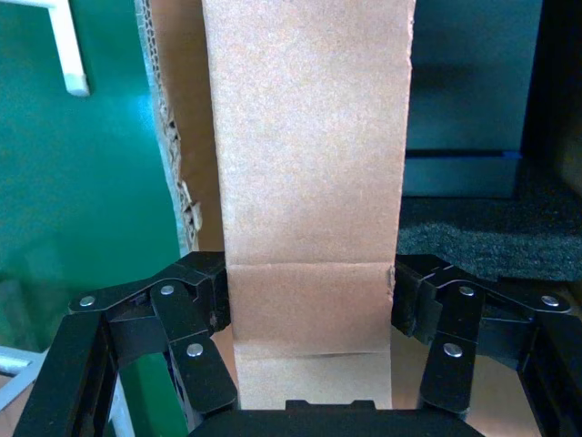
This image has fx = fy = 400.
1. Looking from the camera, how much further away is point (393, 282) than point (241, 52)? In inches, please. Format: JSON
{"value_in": 0.8}
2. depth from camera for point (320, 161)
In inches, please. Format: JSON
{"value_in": 4.8}
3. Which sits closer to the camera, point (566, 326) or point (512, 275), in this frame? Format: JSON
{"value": "point (566, 326)"}
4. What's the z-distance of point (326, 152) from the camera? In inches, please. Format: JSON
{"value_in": 4.8}
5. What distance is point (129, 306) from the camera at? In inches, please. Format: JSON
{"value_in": 4.5}
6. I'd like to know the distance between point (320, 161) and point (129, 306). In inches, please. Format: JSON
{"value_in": 2.8}
